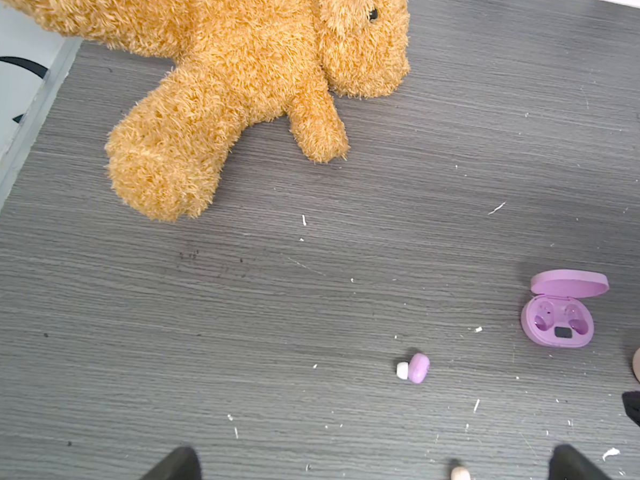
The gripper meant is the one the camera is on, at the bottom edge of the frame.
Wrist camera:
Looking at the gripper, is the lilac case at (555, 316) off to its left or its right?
right
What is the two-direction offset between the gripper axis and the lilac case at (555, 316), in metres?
right 0.160, down 0.087
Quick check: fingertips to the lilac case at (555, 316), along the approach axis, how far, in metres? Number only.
0.191
